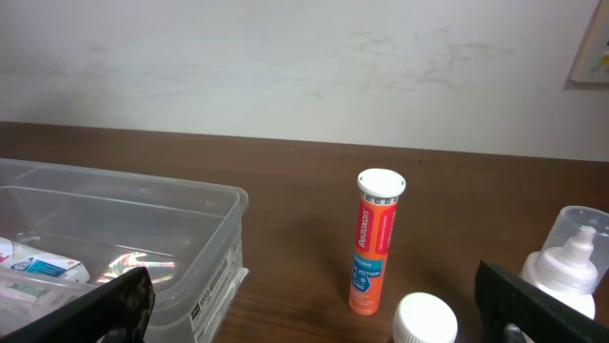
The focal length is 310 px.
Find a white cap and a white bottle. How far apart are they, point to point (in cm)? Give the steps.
White cap: pixel (423, 319), depth ~ 15.1 cm
White bottle: pixel (565, 268), depth ~ 18.1 cm
Difference in the image plane ~ 9.7 cm
Depth difference = 18.1 - 15.1 = 3.0 cm
Distance = sqrt(difference in the image plane**2 + depth difference**2) = sqrt(9.7**2 + 3.0**2) = 10.2 cm
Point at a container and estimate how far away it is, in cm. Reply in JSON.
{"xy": [382, 184], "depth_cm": 22.0}
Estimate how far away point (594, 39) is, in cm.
46.2
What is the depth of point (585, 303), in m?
0.179
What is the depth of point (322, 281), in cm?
31.3
